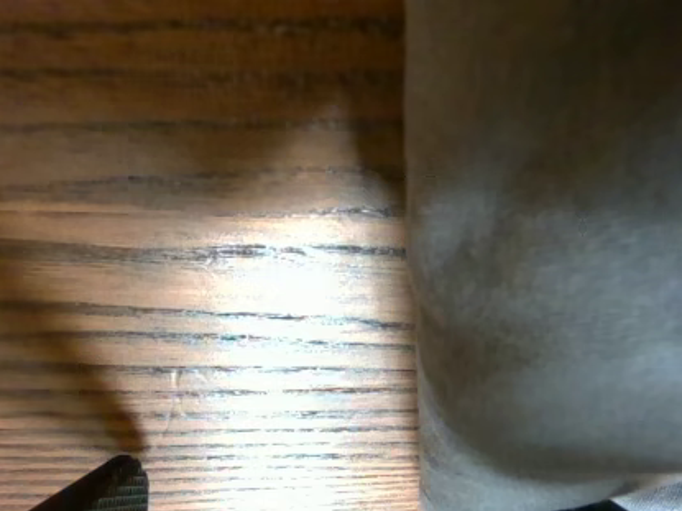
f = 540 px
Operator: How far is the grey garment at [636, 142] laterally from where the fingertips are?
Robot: 3.3 centimeters right.
